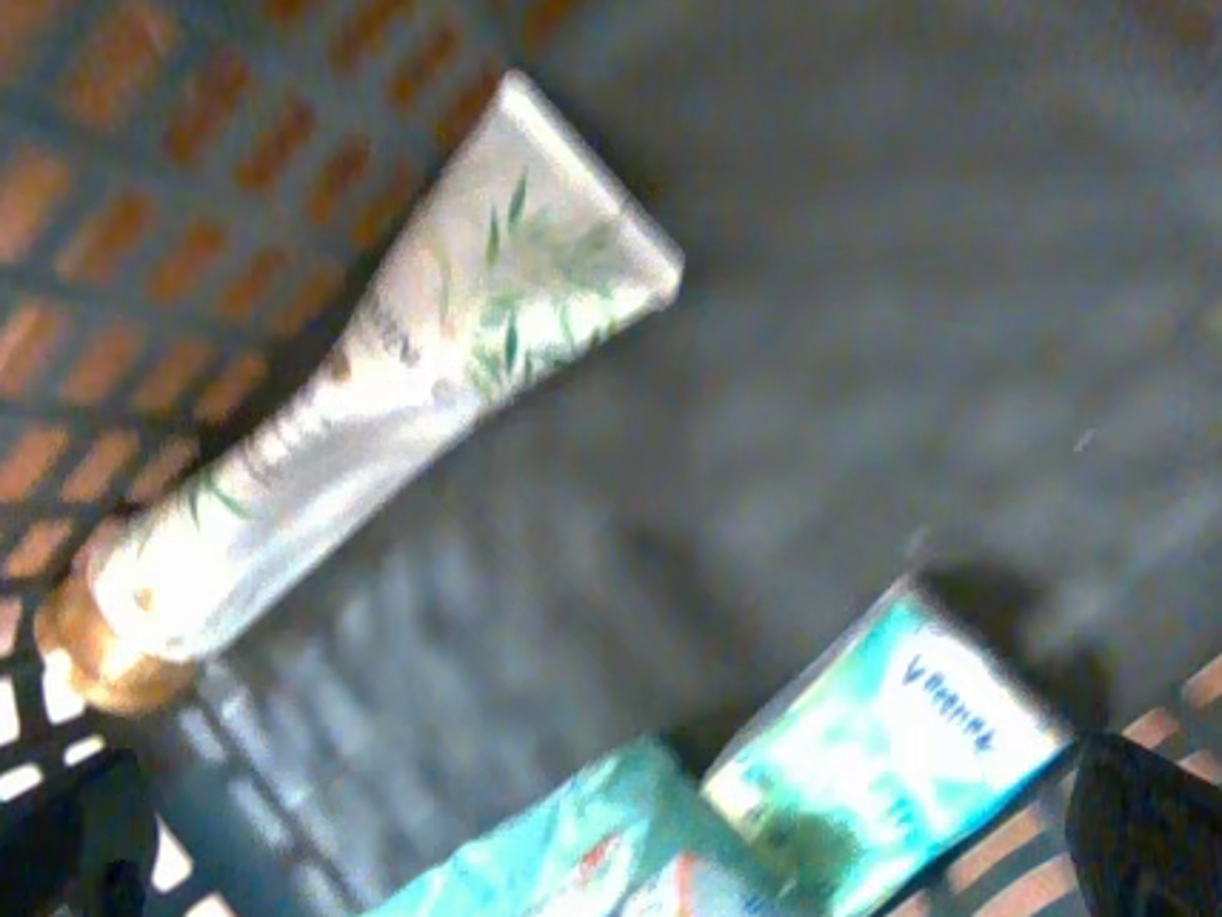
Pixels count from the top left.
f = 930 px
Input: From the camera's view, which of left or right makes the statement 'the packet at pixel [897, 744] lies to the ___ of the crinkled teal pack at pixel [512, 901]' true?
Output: right
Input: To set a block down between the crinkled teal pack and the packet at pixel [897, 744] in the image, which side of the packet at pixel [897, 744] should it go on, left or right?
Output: left
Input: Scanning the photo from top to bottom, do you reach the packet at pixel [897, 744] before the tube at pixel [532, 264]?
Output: no
